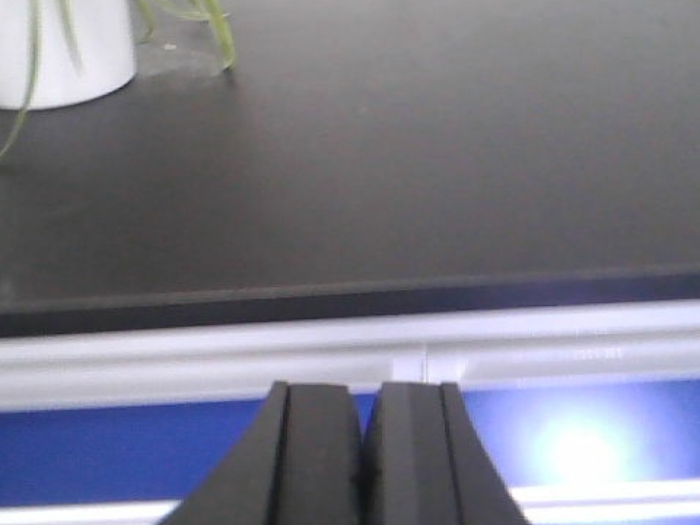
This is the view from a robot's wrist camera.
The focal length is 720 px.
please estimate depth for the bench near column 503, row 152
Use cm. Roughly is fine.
49 cm

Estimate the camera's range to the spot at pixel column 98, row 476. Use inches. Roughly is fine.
18 in

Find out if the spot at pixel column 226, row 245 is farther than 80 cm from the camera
No

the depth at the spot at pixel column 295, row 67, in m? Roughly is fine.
0.68 m

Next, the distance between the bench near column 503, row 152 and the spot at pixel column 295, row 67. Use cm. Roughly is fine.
27 cm

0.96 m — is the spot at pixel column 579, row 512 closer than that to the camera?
Yes

